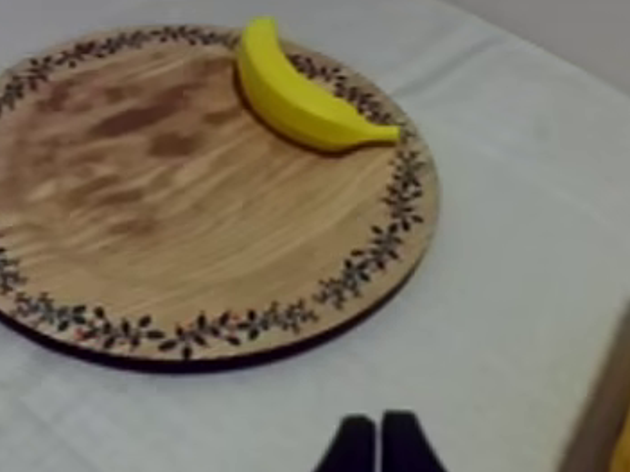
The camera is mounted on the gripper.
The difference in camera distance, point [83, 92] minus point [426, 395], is 12.5 centimetres.
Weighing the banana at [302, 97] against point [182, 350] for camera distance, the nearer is point [182, 350].
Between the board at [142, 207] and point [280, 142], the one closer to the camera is the board at [142, 207].
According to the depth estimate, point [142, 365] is 30.8 centimetres from the camera.
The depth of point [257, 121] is 45.4 centimetres.
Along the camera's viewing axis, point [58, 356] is 30.3 centimetres out.
